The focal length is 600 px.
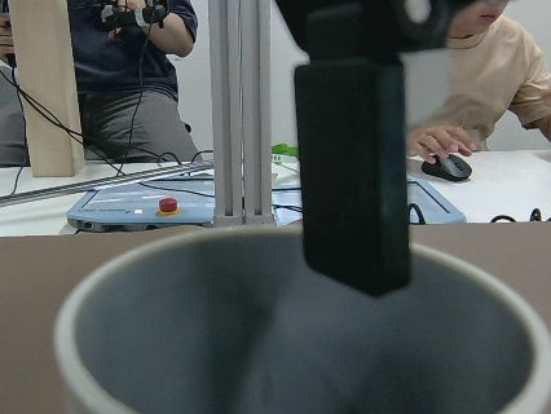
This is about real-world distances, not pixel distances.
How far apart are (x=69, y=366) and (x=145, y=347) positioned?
0.04 m

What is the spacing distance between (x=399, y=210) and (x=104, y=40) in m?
1.55

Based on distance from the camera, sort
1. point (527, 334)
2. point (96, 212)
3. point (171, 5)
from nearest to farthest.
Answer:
point (527, 334) < point (96, 212) < point (171, 5)

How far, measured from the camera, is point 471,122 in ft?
4.74

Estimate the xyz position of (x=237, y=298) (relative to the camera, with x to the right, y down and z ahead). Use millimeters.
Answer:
(-9, 22, 142)

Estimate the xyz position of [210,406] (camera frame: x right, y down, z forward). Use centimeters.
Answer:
(-1.6, 4.8, 14.5)

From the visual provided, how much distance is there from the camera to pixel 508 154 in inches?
54.31

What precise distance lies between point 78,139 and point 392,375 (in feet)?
4.05

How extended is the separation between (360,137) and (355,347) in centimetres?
5.9

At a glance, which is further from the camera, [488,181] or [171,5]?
[171,5]

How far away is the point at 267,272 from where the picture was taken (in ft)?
0.47

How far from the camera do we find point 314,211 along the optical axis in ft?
0.39

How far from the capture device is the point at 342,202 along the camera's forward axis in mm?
113

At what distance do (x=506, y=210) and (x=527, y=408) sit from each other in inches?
39.51

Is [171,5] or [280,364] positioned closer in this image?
[280,364]

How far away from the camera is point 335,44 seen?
11.0 cm

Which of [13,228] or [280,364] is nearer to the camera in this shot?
[280,364]

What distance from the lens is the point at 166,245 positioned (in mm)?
131

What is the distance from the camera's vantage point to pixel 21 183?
1215mm

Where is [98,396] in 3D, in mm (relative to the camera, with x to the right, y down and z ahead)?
(-26, 28, 86)

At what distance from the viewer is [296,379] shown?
14.8cm

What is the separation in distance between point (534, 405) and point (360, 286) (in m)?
0.03

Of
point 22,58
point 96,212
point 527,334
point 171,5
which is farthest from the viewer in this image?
point 171,5
